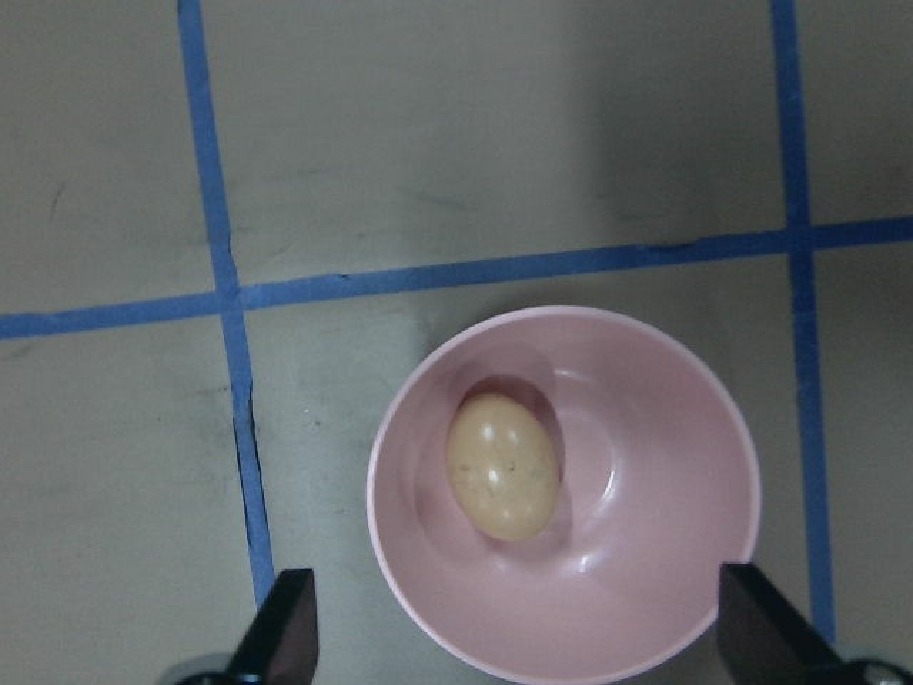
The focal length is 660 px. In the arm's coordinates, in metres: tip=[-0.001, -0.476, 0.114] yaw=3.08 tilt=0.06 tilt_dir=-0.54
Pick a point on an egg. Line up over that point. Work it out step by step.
Egg: at (502, 463)
Going straight down, the gripper lands at: (505, 483)
Error right in the picture ≈ 0.000 m
Error up in the picture ≈ 0.007 m
Picture right, in the arm's axes = (cos(yaw), sin(yaw)) = (cos(3.08), sin(3.08)) = (-0.998, 0.062)
Picture up, in the arm's axes = (-sin(yaw), cos(yaw)) = (-0.062, -0.998)
Move = error right × picture right + error up × picture up = 0.000 × (-0.998, 0.062) + 0.007 × (-0.062, -0.998) = (0.000, -0.007) m
New position = tip + move = (-0.001, -0.476) + (0.000, -0.007) = (-0.001, -0.483) m
Distance to move = √(0.000² + (-0.007)²) = 0.007 m
Lined up to begin with (within 0.02 m)? 0.007 < 0.02, so yes
